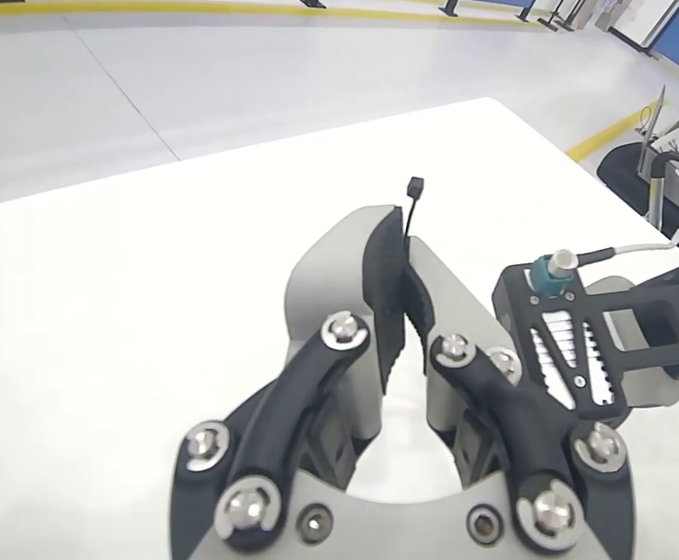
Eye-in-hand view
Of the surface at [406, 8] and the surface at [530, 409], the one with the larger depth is the surface at [406, 8].
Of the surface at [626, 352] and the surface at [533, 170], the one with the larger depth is the surface at [533, 170].
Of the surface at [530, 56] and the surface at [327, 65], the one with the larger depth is the surface at [530, 56].
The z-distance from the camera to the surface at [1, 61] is 1.32 m.
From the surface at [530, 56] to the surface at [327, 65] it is 2.05 m.
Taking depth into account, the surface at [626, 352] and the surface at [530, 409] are 0.11 m apart.
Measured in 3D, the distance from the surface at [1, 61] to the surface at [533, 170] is 1.64 m.
